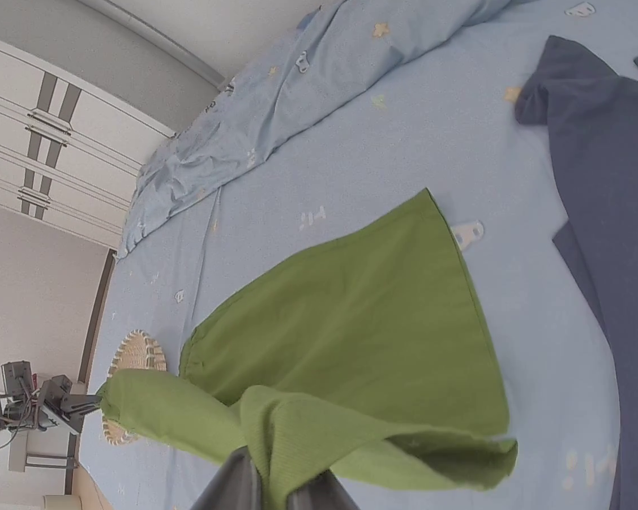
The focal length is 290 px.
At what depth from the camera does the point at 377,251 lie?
1.185 ft

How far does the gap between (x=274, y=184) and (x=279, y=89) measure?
22.9 centimetres

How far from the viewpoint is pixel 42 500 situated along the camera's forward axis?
145.8cm

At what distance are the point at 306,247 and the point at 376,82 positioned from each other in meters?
0.335

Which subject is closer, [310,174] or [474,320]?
[474,320]

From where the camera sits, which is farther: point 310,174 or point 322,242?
point 310,174

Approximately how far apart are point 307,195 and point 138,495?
775 mm

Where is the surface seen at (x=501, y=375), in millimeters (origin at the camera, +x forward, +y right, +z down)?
(238, 172, 102)

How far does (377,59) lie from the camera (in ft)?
1.569

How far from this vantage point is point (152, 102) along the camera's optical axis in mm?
1152

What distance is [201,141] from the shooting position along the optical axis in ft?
2.762

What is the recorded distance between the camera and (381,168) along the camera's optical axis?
42.4cm

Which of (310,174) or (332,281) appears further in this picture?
(310,174)

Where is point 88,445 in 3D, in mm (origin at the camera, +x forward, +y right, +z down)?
(742, -857, 708)

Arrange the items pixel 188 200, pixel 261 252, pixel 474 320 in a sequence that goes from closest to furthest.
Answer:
pixel 474 320 < pixel 261 252 < pixel 188 200

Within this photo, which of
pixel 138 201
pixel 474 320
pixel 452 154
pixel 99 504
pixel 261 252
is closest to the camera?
pixel 474 320

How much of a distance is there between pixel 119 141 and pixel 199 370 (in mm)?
1336

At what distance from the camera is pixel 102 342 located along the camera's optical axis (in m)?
0.980

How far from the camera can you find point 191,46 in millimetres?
1310

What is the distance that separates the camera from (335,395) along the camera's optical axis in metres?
0.302

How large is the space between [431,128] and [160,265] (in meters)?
0.792

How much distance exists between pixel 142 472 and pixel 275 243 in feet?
2.023

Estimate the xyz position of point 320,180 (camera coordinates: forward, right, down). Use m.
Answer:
(0.498, 0.004, -0.126)
